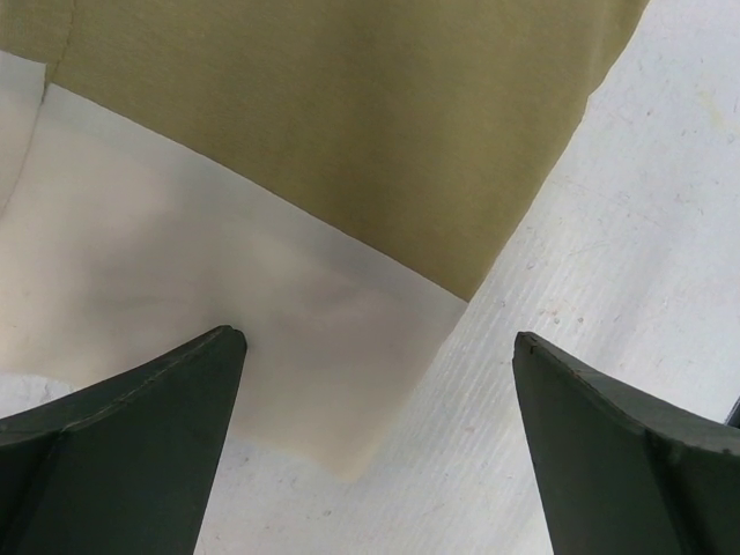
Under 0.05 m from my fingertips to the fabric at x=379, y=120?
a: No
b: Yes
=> a
